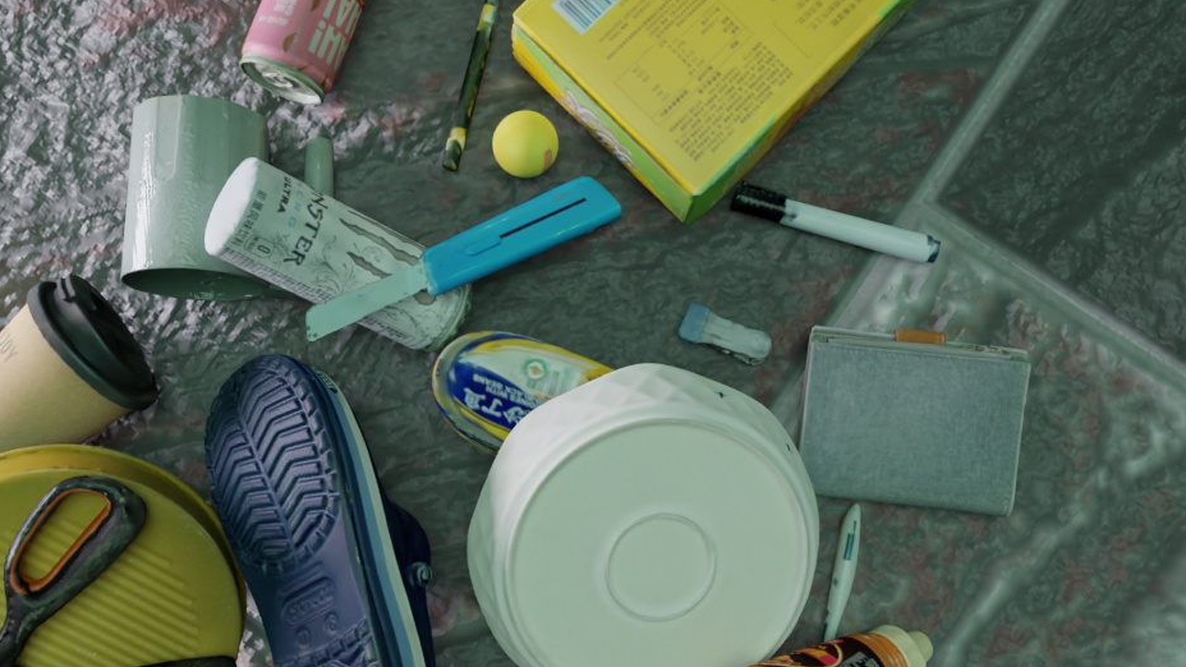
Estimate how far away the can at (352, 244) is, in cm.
66.8
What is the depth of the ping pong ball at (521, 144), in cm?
71.9
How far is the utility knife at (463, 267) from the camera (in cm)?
67.1
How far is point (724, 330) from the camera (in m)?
0.705
